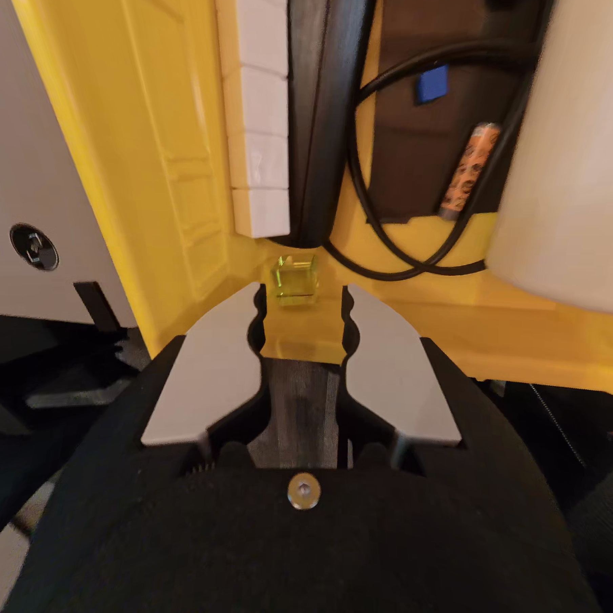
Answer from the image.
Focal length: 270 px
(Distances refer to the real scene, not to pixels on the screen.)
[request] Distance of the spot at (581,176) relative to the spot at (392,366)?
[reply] 81 mm.
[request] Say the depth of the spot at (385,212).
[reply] 153 mm.
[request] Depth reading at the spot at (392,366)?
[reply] 81 mm.
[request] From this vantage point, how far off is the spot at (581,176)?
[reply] 82 mm.
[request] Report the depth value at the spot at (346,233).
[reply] 164 mm.
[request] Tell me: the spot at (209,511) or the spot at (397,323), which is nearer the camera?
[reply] The spot at (209,511).
